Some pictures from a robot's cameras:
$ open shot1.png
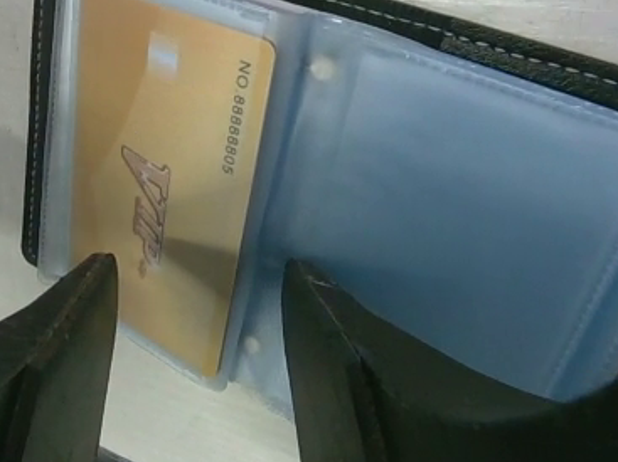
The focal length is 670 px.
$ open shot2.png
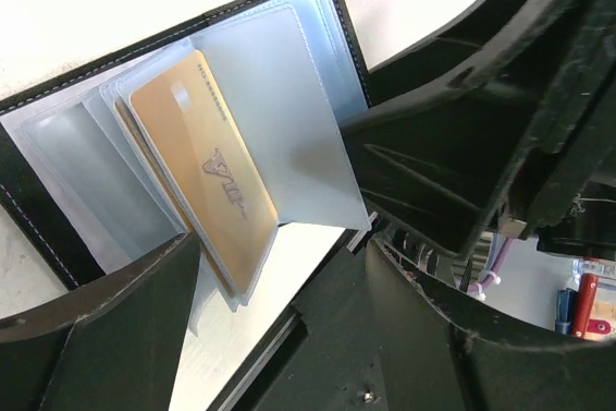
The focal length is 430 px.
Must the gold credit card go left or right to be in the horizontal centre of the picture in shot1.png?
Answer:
right
